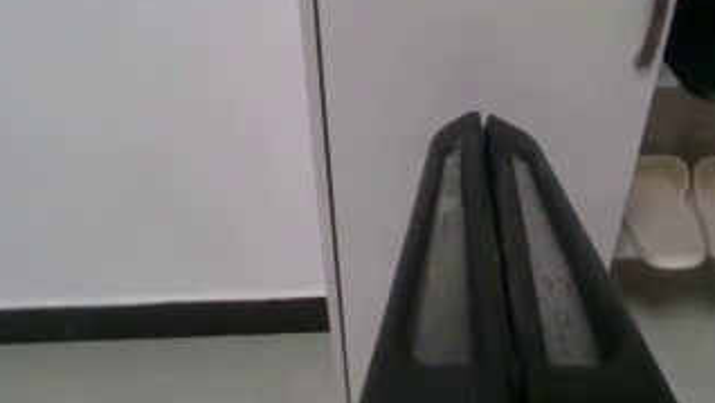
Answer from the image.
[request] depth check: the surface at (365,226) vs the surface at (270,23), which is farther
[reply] the surface at (270,23)
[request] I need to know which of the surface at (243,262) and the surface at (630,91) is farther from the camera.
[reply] The surface at (243,262) is further.
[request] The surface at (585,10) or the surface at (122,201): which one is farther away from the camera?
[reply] The farther one is the surface at (122,201).
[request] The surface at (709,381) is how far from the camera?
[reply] The depth is 880 mm.
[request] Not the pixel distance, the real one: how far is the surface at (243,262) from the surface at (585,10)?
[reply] Looks like 669 mm.
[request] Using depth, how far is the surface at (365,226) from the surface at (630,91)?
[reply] Close to 232 mm.
